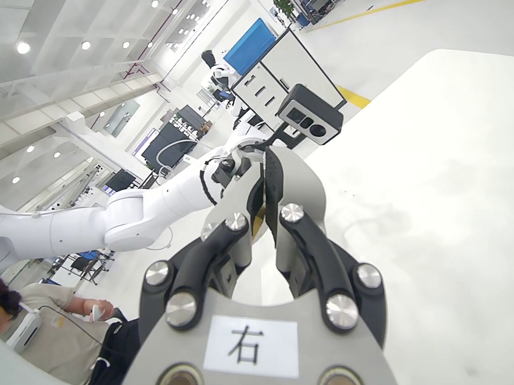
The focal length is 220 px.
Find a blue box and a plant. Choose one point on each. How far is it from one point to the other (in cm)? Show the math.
Blue box: at (257, 40), depth ≈ 185.4 cm
Plant: at (281, 2), depth ≈ 550.8 cm
Gap across the image ≈ 323.1 cm
Depth gap = 550.8 − 185.4 = 365.4 cm
Straight-line distance = √(gap across the image² + depth gap²) = √(323.1² + 365.4²) = 487.8 cm
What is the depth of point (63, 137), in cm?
431.7
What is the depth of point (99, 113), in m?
5.274
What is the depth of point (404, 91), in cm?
46.5
